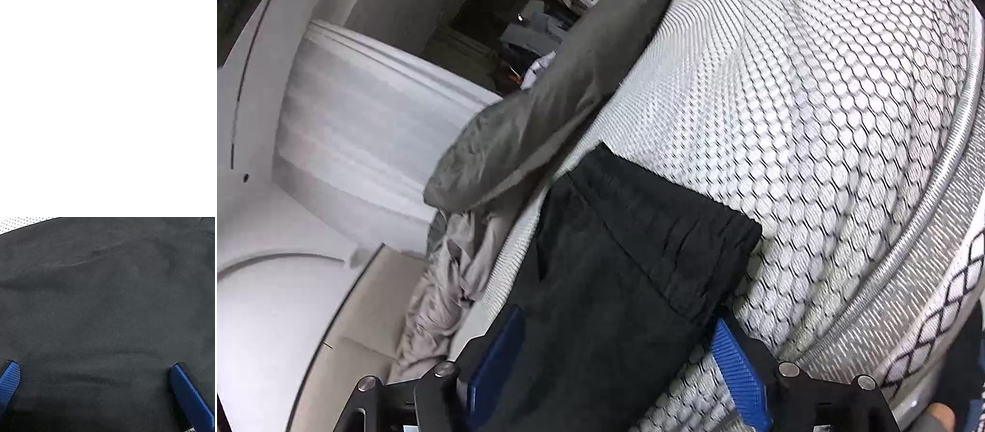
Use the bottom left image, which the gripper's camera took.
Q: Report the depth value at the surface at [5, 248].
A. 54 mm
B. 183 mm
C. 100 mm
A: B
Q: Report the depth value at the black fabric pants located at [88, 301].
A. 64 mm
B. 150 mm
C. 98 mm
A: B
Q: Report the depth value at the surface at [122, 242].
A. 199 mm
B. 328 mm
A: A
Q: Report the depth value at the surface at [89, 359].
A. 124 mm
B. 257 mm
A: A
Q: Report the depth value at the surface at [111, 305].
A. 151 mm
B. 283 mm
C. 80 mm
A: A
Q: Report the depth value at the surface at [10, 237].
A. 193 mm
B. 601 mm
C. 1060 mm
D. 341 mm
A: A
